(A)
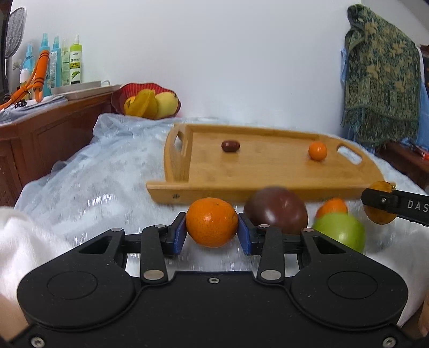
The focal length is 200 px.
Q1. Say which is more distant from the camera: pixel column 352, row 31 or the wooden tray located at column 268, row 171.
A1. Pixel column 352, row 31.

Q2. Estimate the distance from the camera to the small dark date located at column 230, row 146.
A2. 0.333 m.

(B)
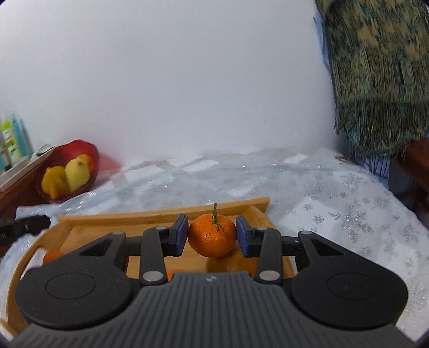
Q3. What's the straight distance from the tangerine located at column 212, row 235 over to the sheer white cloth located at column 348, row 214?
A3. 0.232 m.

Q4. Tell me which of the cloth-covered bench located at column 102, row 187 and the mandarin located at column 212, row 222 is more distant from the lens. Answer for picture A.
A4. The cloth-covered bench.

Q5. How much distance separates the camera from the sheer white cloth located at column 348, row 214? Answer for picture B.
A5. 0.240 m.

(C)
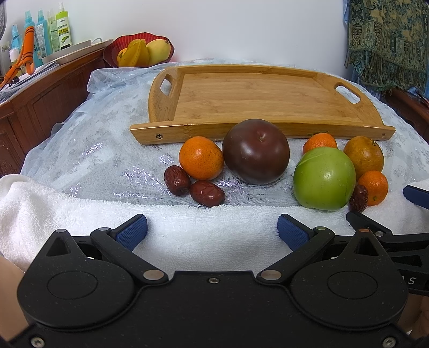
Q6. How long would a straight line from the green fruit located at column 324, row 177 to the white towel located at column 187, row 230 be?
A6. 0.112 m.

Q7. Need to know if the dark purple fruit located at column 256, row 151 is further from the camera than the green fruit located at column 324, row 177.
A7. Yes.

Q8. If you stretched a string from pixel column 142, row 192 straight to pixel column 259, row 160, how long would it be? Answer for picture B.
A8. 0.278 m.

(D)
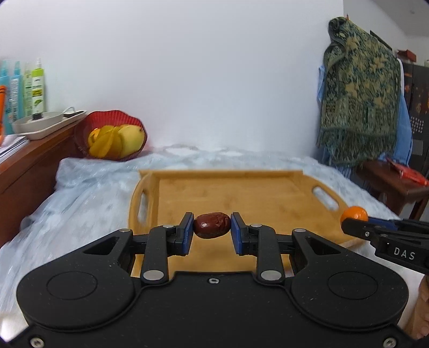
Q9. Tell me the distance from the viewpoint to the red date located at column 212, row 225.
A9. 0.138 m.

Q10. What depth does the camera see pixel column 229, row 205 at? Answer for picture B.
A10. 0.271 m.

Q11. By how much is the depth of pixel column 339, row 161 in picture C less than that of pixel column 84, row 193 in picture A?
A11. 0.088 m.

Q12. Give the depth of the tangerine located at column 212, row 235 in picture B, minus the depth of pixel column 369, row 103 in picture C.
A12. -0.127 m.

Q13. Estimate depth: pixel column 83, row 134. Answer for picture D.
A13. 0.472 m.

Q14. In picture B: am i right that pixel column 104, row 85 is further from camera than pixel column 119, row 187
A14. Yes.

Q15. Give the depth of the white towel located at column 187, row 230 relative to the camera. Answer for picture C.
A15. 0.144 m.

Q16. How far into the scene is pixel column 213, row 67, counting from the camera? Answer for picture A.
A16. 0.670 m.

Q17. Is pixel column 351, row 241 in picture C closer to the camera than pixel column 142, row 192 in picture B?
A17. Yes.

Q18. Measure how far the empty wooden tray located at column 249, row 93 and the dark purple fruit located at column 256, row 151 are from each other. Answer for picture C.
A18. 0.183 m.

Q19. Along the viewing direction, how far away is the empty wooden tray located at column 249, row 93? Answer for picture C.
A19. 0.310 m.

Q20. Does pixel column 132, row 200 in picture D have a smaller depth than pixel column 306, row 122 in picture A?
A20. Yes.

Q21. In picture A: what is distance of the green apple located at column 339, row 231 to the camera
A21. 0.137 m.

